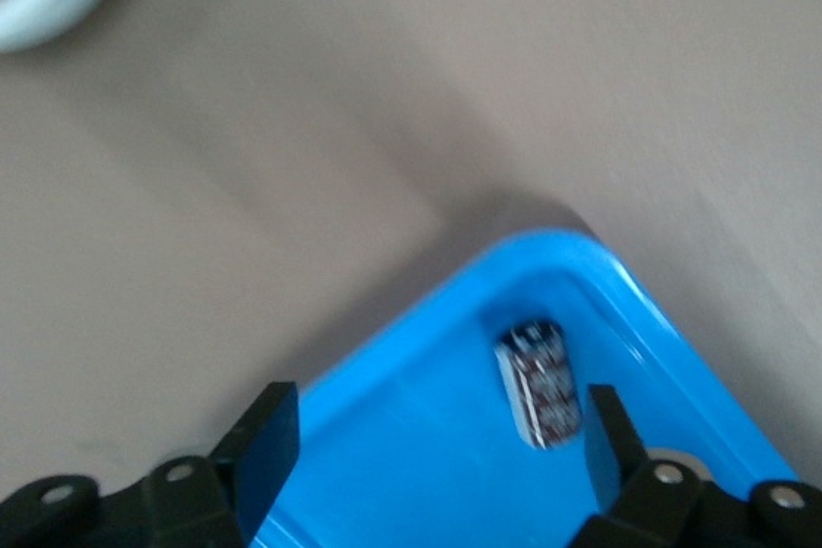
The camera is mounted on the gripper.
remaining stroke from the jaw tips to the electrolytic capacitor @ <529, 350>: 6.6 cm.
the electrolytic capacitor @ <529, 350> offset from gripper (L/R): 3.1 cm to the right.
